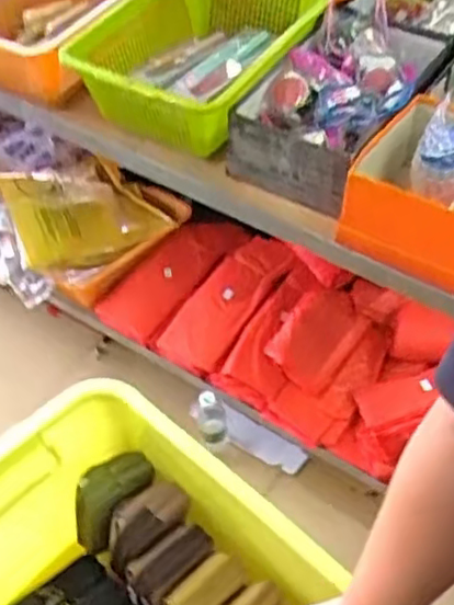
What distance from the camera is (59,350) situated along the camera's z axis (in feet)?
6.377

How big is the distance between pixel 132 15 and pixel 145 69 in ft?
0.470

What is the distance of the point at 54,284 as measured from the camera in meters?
1.553

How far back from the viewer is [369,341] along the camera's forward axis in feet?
4.949

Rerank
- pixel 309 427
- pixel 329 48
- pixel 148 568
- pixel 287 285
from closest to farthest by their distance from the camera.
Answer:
pixel 148 568
pixel 329 48
pixel 309 427
pixel 287 285

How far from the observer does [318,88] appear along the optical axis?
3.576 feet

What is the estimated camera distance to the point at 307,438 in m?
1.374

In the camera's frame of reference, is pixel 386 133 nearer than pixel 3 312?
Yes

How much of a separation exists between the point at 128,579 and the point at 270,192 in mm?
587

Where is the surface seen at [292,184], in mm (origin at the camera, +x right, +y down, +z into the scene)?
(93, -165, 1055)

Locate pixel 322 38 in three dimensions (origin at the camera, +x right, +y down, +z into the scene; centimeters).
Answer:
(14.2, -38.8, 113.3)

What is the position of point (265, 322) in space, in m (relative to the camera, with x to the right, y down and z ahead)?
(0.080, 0.048, 1.485)

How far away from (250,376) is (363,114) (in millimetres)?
588

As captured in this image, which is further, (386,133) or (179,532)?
(386,133)

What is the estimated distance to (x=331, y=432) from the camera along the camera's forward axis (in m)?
1.366

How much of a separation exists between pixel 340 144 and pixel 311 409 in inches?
22.49

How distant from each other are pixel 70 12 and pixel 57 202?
0.423 m

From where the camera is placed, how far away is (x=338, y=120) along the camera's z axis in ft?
3.322

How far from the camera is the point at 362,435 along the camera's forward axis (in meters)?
1.348

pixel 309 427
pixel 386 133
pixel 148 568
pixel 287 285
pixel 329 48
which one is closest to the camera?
pixel 148 568

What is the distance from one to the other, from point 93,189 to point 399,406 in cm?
86.9

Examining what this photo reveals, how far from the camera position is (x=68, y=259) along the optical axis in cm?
159.3

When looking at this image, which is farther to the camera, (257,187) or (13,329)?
(13,329)
